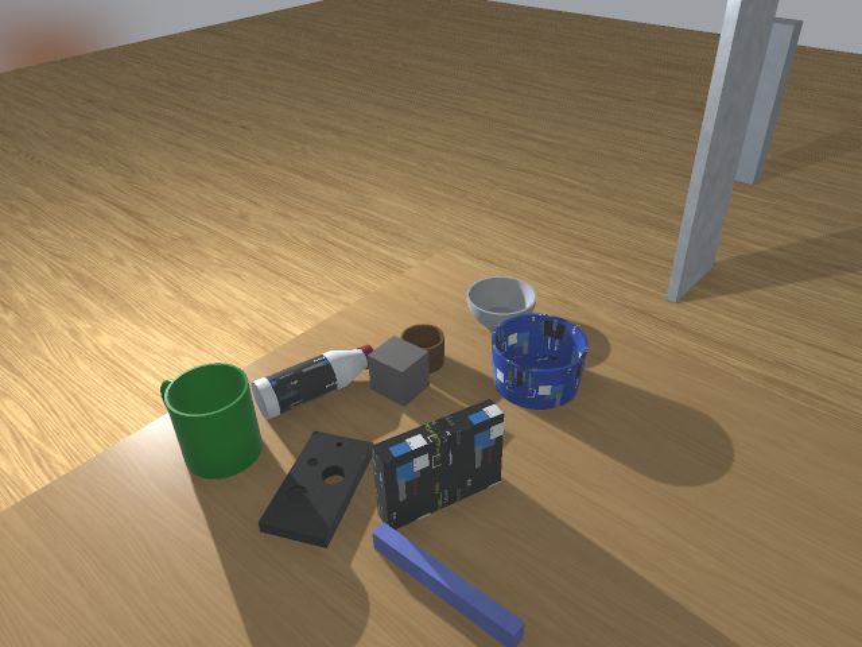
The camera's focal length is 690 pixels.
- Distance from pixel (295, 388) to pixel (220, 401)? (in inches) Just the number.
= 3.5
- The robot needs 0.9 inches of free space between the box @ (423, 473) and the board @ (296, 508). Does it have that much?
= Yes.
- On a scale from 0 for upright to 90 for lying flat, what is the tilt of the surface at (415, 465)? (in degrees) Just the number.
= 0
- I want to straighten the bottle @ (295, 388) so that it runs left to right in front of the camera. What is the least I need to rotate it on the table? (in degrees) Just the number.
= 34
